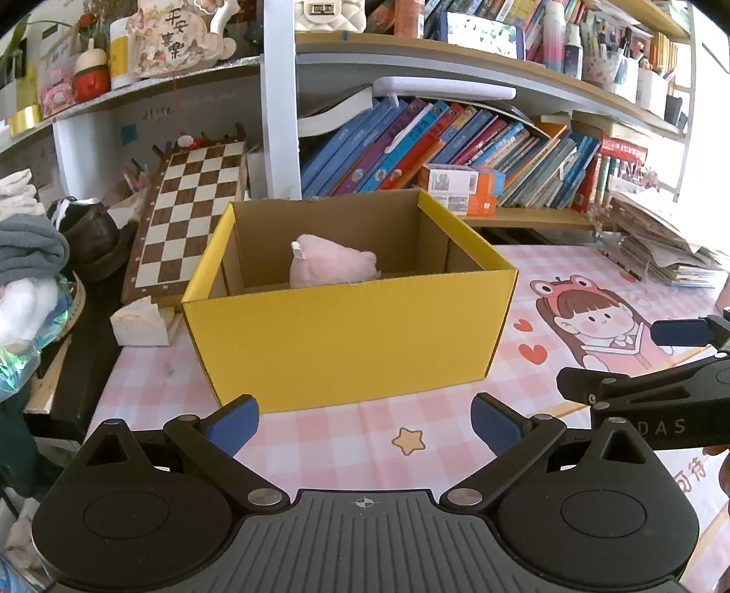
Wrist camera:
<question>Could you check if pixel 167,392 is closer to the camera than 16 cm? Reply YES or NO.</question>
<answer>NO</answer>
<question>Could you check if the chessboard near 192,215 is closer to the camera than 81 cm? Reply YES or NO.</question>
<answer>YES</answer>
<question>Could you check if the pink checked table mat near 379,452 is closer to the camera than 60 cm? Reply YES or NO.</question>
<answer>YES</answer>
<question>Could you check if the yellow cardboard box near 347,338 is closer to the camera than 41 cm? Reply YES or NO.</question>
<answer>YES</answer>
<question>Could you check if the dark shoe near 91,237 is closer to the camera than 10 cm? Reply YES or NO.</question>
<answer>NO</answer>
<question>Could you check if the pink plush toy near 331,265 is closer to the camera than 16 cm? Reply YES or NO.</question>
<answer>NO</answer>
